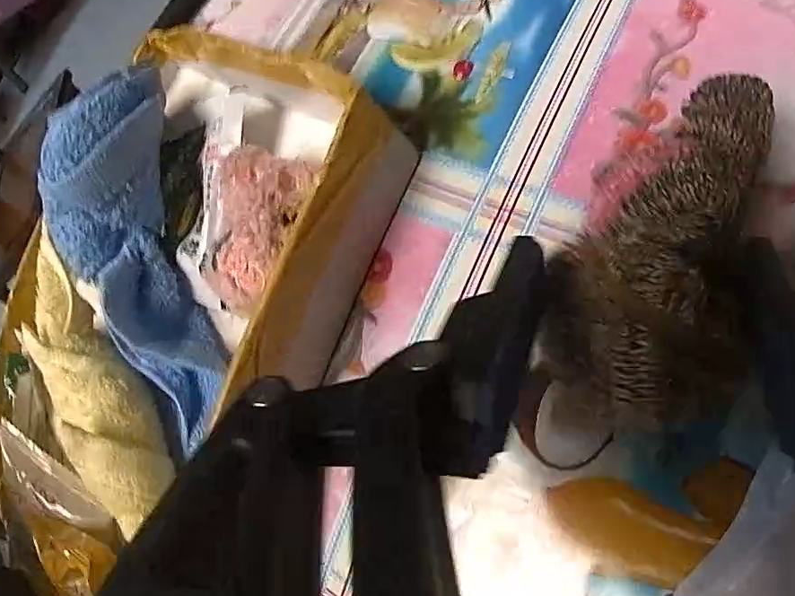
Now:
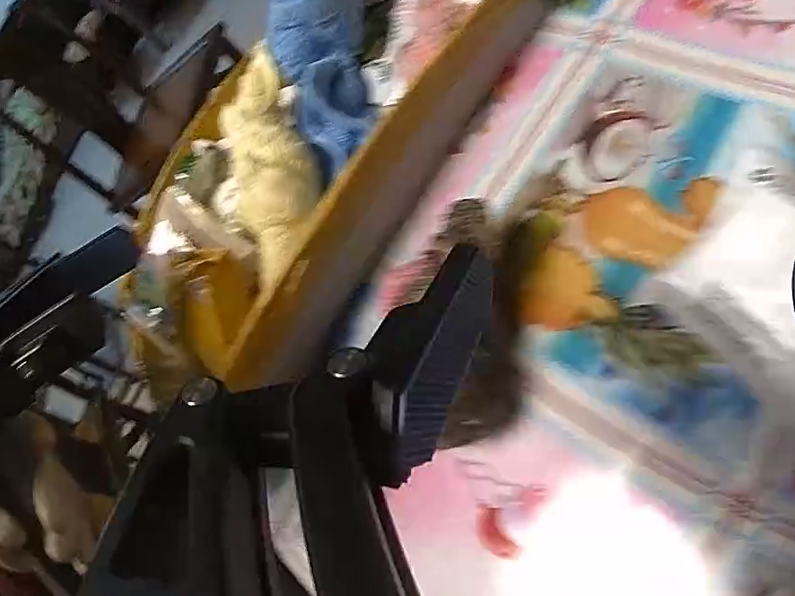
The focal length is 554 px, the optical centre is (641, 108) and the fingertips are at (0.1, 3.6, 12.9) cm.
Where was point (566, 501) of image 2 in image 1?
out of view
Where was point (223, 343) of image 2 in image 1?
out of view
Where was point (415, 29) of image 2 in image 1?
[231, 214]
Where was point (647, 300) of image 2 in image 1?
out of view
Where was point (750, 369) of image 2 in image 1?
out of view
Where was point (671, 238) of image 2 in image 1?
[680, 544]
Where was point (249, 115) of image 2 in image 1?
[51, 341]
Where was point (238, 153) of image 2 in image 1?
[54, 395]
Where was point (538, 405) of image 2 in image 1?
out of view
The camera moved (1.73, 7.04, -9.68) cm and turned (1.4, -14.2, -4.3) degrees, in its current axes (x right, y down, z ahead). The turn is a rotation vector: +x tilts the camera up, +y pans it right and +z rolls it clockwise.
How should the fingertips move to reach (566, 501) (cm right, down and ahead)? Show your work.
Match in image 1: out of view, so can't triangulate
Depth ~ 15.2 cm
Right of the camera ~ -2.5 cm
Down from the camera ~ 13.3 cm
From the fingertips = (right, down, depth) - fingertips = (-2.5, 13.3, 15.2) - (0.1, 3.6, 12.9) = (-2.6, 9.7, 2.3) cm
Between the fingers? no
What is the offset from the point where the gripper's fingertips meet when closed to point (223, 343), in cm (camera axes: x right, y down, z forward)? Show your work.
Match in image 1: out of view, so can't triangulate
Depth ~ 18.1 cm
Right of the camera ~ -19.0 cm
Down from the camera ~ 10.7 cm
From the fingertips = (right, down, depth) - fingertips = (-19.0, 10.7, 18.1) - (0.1, 3.6, 12.9) = (-19.1, 7.1, 5.2) cm
Between the fingers? no
